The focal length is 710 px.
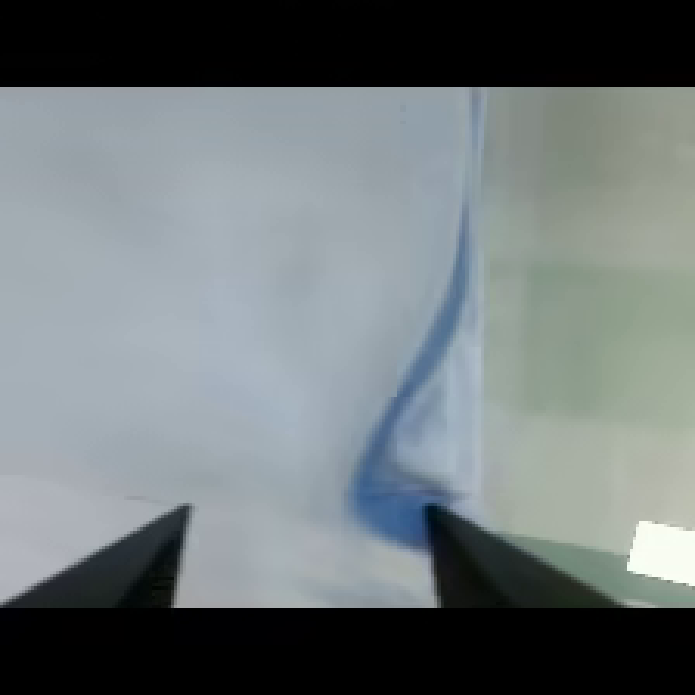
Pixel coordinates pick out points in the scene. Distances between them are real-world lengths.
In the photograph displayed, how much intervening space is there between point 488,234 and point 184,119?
0.298 feet

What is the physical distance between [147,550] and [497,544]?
8.0 cm

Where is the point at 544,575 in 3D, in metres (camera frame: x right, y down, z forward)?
(0.050, 0.039, 0.147)

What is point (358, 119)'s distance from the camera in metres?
0.184

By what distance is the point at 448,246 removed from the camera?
0.631 feet

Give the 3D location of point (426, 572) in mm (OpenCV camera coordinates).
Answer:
(44, 65, 249)

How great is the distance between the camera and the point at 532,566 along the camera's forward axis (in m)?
0.151

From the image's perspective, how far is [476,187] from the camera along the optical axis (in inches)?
7.18

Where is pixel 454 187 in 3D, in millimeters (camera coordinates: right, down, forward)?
(40, -51, 184)

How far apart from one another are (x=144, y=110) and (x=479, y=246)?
0.102 meters

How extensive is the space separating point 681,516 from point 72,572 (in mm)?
167

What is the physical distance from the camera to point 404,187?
0.619 feet

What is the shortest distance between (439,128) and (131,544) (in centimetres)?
12.6

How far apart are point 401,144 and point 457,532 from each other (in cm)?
9.9

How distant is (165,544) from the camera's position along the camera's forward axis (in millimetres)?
171

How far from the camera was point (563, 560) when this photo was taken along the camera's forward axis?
22.6 cm

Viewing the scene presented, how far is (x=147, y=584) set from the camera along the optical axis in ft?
0.521

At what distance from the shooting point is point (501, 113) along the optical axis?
6.77 inches
